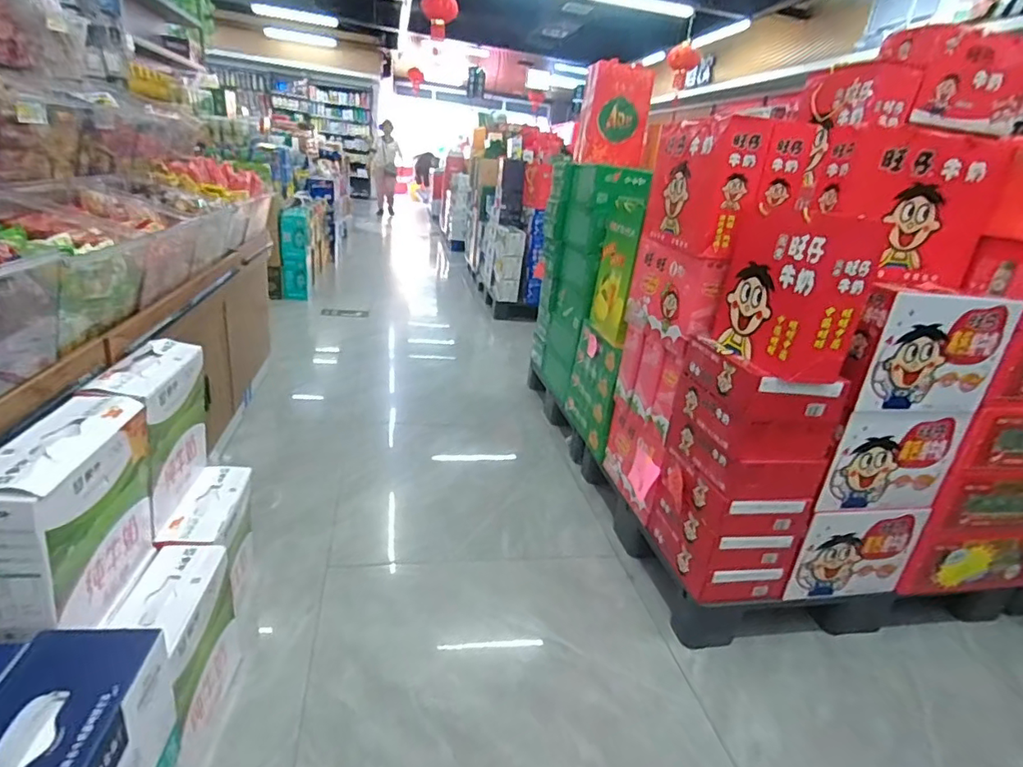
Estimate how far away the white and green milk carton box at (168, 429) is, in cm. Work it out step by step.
Opposite edges: (82, 387), (159, 532)
Real size ≈ 30.5 cm
Size in pixels = √((159 - 82)² + (532 - 387)²) = 164 px
Focal length ≈ 540 px
Distance from the camera = focal length × real size / size in pixels = 540 × 30.5 / 164 = 100.4 cm
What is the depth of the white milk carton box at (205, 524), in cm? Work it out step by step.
Opposite edges: (236, 466), (237, 610)
Real size ≈ 29.8 cm
Size in pixels = √((237 - 236)² + (610 - 466)²) = 144 px
Distance from the camera = focal length × real size / size in pixels = 540 × 29.8 / 144 = 111.8 cm
